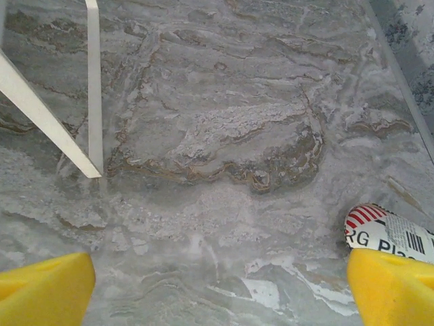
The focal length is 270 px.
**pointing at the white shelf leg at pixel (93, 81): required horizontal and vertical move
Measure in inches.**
4.9 inches to the left, then 1.3 inches up

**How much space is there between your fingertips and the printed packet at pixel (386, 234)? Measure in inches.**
about 7.6 inches

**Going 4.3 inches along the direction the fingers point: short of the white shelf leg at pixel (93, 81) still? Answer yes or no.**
yes

